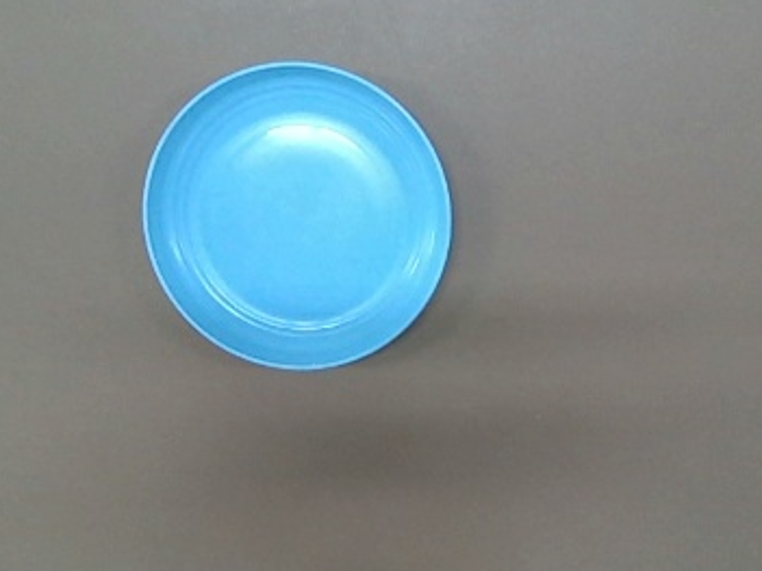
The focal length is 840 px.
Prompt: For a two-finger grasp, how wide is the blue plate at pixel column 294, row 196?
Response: 19.7 cm

